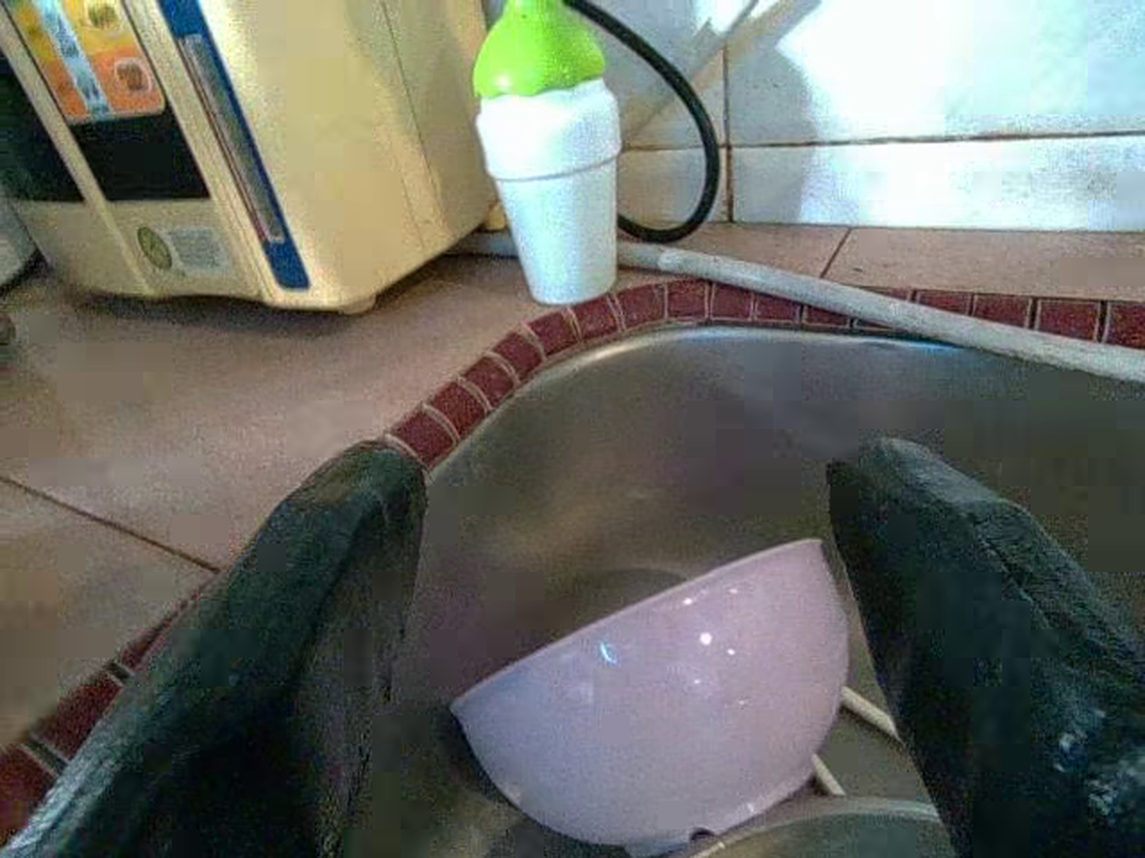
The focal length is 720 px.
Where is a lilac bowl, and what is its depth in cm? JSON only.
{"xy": [671, 690], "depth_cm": 19.4}
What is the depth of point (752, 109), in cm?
31.2
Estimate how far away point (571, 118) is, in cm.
24.9
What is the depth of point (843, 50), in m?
0.286
